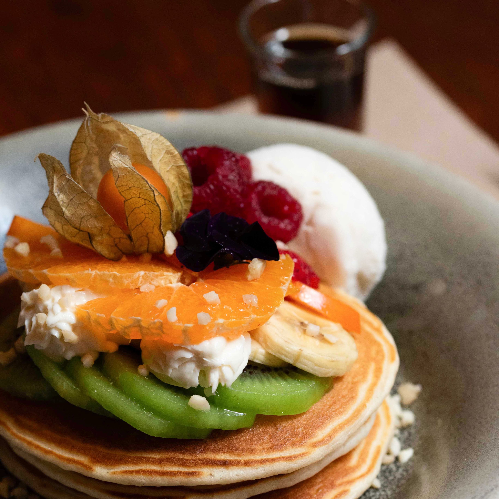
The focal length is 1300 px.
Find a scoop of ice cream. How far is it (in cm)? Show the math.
Location: (328, 215)
Endpoints: (280, 144), (375, 284)
Apparent size = sqrt((375 - 280)**2 + (284 - 144)**2) = 169 px
Actual size ~ 5.2 cm
Depth = focal length * actual size / apparent size = 1300 * 5.2 / 169 = 40.0 cm
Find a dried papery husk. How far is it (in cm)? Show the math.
Location: (136, 151)
Endpoints: (76, 134), (191, 188)
Apparent size = sqrt((191 - 76)**2 + (188 - 134)**2) = 127 px
Actual size ~ 3.5 cm
Depth = focal length * actual size / apparent size = 1300 * 3.5 / 127 = 35.8 cm
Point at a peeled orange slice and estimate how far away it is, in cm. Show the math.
Location: (194, 305)
Endpoints: (85, 322), (286, 290)
Apparent size = sqrt((286 - 85)**2 + (322 - 290)**2) = 204 px
Actual size ~ 5.2 cm
Depth = focal length * actual size / apparent size = 1300 * 5.2 / 204 = 33.1 cm
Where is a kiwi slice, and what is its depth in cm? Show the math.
Location: (166, 396)
Endpoints: (101, 364), (250, 426)
Apparent size = sqrt((250 - 101)**2 + (426 - 364)**2) = 161 px
Actual size ~ 4.1 cm
Depth = focal length * actual size / apparent size = 1300 * 4.1 / 161 = 33.1 cm
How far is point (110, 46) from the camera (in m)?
0.545
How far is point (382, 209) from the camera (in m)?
0.413
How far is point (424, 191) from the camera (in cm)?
40.6
